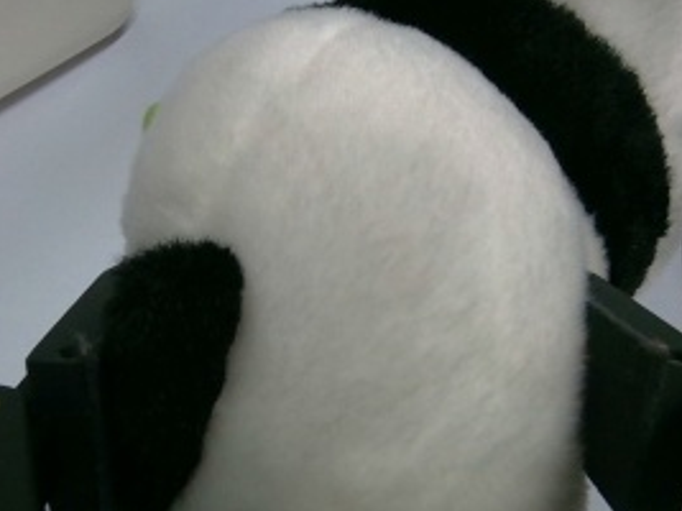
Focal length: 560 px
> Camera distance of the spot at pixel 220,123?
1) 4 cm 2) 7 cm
2
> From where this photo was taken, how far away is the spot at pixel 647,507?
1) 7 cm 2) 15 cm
1
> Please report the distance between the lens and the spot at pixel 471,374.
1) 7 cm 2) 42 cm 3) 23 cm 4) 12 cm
1
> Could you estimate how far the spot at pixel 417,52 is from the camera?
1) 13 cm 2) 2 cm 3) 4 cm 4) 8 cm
4
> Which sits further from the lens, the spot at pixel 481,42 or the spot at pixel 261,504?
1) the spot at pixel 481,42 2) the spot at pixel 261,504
1
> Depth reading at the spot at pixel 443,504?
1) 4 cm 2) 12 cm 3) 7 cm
3
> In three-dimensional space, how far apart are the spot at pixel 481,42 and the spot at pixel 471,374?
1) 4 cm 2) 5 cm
2
